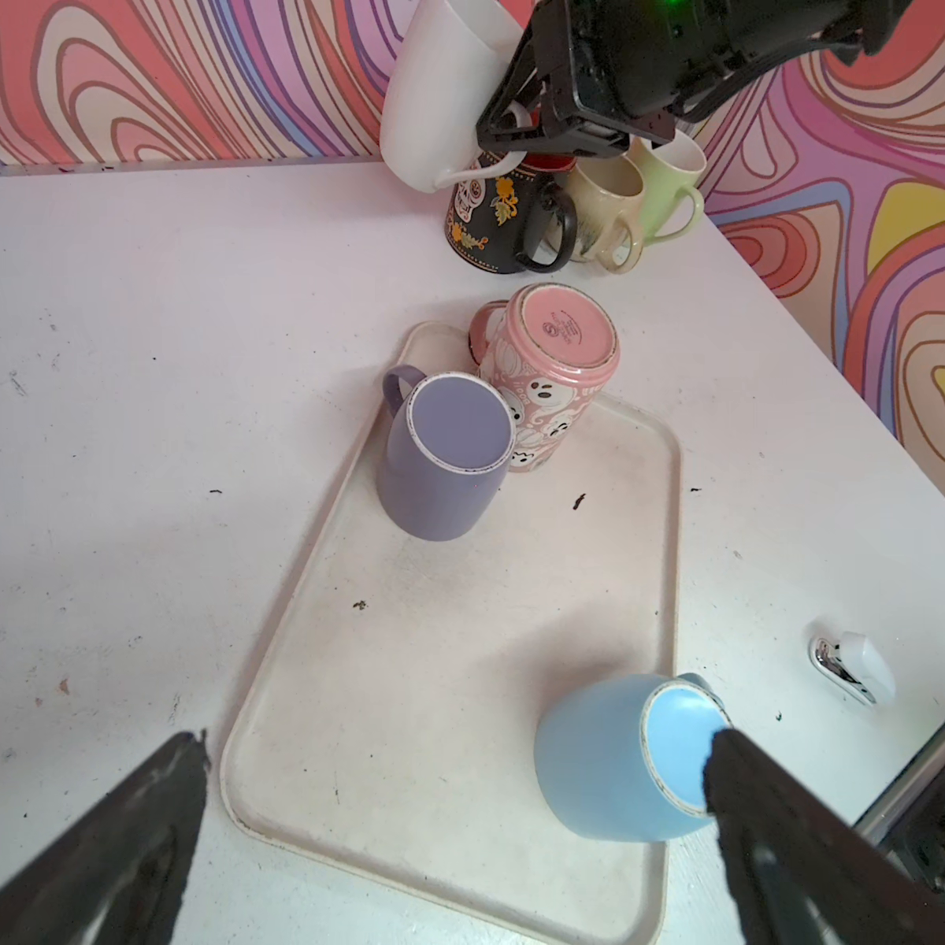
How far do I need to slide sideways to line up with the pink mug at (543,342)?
Something like 62 mm right.
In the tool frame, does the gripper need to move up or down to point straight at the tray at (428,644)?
You'd move down.
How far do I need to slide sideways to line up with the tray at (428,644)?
Something like 15 mm left.
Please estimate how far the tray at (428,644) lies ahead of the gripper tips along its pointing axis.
That'd be 204 mm.
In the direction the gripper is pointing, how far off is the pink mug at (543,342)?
286 mm ahead.
